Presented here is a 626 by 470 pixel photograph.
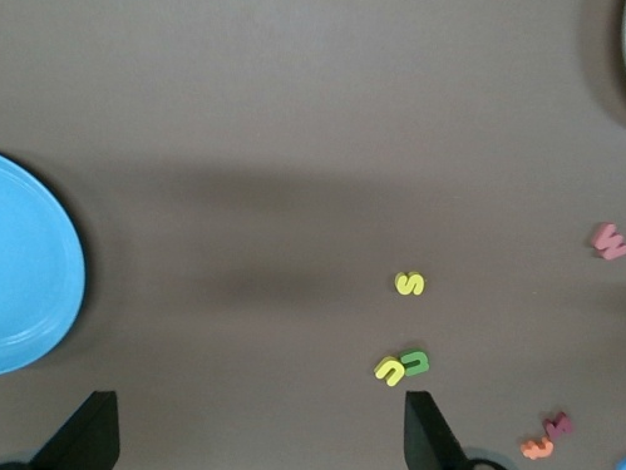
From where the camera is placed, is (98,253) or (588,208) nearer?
(98,253)

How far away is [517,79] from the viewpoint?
1.318 feet

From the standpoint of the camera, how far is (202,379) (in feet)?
1.482

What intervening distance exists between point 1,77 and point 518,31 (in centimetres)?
40.8

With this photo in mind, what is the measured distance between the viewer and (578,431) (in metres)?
0.518

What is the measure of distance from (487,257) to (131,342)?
0.330m

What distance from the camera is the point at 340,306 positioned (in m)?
0.445

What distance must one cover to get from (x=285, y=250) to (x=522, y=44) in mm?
258

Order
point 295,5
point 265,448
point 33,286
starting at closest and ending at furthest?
point 295,5
point 33,286
point 265,448

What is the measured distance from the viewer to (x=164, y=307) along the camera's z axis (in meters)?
0.427

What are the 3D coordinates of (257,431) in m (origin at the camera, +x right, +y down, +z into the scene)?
(-0.054, 0.191, 0.475)

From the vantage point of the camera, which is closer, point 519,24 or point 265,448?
point 519,24

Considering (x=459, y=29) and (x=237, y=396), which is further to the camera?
(x=237, y=396)

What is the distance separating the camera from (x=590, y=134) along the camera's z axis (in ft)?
1.389

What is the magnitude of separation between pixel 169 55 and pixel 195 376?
283 millimetres

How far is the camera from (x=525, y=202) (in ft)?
1.426

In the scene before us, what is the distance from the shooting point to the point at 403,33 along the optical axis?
14.98 inches

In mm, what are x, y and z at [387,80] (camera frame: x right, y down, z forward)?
(59, -125, 390)

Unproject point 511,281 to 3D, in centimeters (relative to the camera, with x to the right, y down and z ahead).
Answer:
(18.2, 4.3, 45.7)

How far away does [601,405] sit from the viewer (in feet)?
1.678

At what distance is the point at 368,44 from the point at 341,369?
29.0cm

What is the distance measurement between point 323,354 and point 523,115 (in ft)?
0.898

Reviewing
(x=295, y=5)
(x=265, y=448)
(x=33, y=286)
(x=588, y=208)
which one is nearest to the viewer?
(x=295, y=5)
